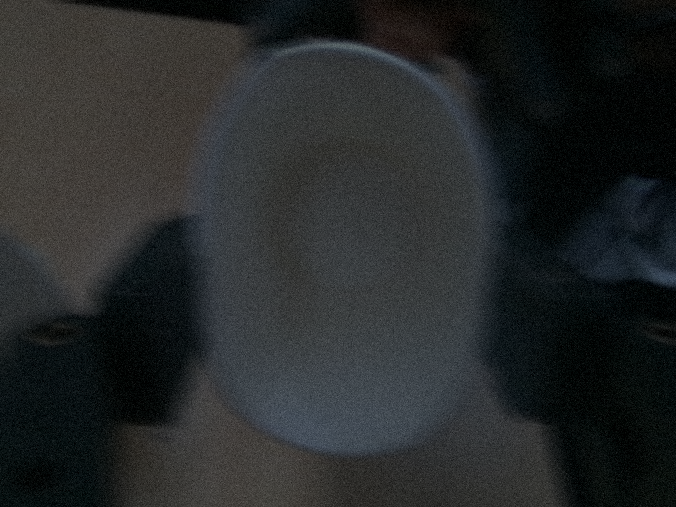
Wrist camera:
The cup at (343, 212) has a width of 59 mm.
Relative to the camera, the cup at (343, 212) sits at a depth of 130 mm.
